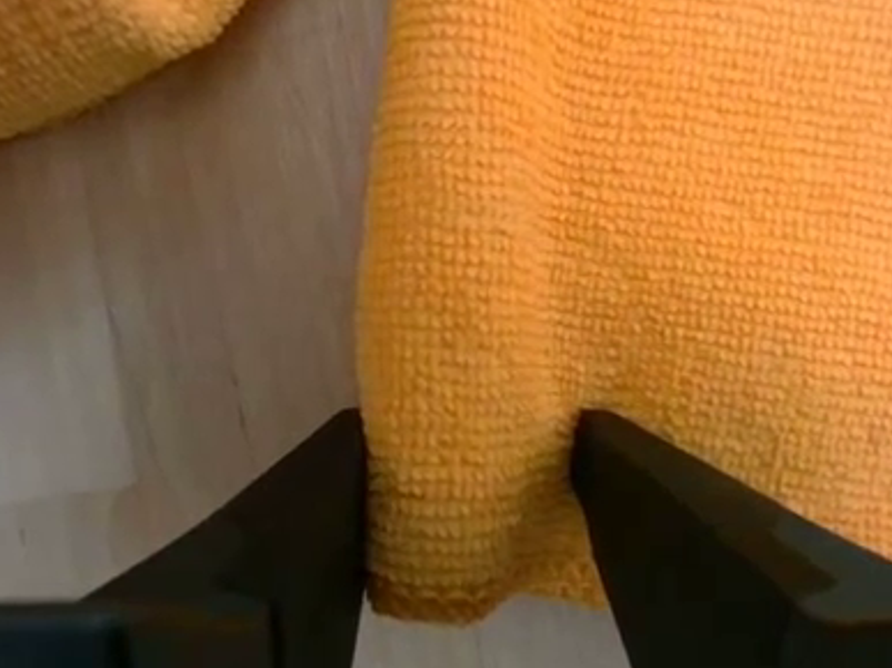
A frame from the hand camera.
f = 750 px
1. relative position of the towel at <764, 190> wrt fingertips in gripper coords
In centimetres, please.
right 3.9 / up 3.4 / forward 1.4
